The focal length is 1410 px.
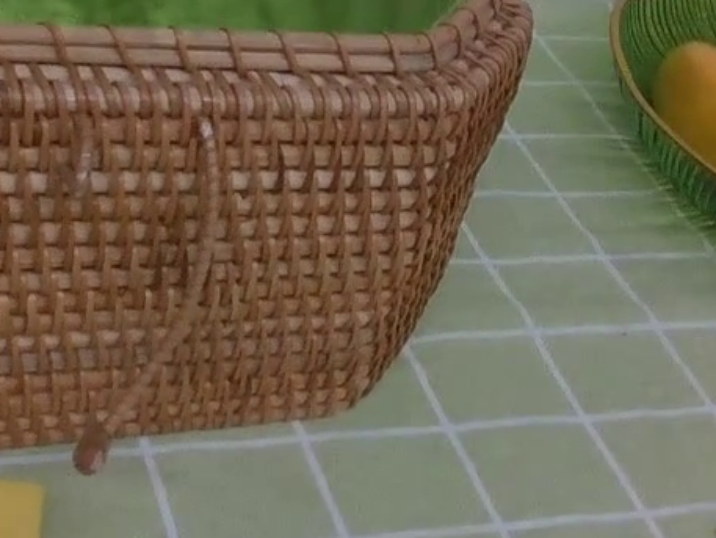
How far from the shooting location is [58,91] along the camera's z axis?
31.5cm

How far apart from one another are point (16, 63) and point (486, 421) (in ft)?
0.66

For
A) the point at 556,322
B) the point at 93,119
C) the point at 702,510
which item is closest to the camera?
the point at 93,119

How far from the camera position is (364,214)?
0.37 m

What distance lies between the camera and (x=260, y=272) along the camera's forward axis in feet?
1.22

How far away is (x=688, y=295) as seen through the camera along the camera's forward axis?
53.2 cm

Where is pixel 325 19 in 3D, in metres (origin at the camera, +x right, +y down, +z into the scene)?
(-0.011, -0.084, 0.482)

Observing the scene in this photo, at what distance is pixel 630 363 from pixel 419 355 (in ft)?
0.25

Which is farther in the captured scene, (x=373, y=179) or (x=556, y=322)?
(x=556, y=322)

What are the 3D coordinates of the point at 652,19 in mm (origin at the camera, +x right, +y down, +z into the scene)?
(130, -111, 652)

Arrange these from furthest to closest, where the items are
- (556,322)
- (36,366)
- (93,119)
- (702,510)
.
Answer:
(556,322) → (702,510) → (36,366) → (93,119)

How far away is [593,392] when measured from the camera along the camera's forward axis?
1.548 ft

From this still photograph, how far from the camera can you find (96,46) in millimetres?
322

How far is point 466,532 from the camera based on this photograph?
406 millimetres

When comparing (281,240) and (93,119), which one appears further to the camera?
(281,240)

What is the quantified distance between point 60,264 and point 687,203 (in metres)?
0.32

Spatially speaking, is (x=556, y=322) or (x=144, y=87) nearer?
(x=144, y=87)

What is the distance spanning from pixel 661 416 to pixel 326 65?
0.19 m

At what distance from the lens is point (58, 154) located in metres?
0.32

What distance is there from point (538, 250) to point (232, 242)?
7.73 inches

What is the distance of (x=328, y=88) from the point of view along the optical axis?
13.62 inches

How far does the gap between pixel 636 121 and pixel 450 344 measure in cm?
15.3

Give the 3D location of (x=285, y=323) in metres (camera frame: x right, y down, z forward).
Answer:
(-0.020, 0.015, 0.389)
